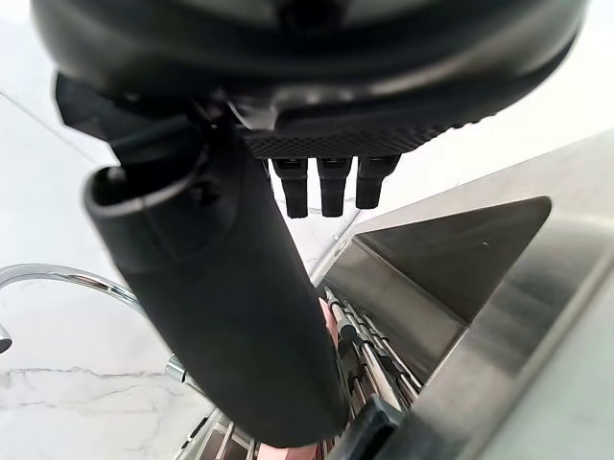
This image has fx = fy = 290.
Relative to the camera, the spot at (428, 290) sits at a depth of 14.3 in.
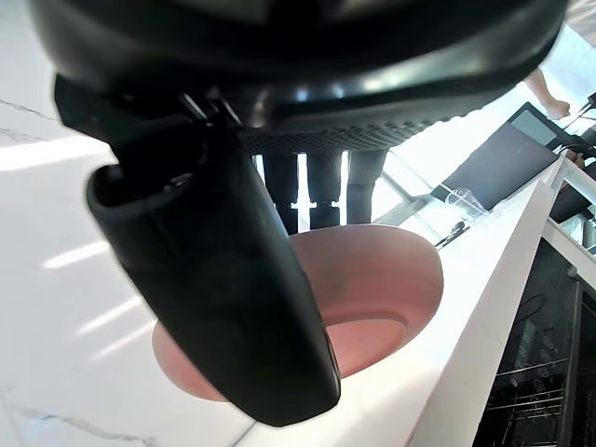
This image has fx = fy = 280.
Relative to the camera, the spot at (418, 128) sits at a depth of 2.6 in.
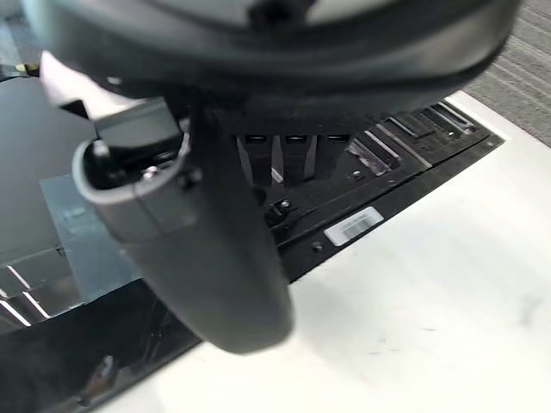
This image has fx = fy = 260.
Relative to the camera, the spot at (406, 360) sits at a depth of 4.8 in.
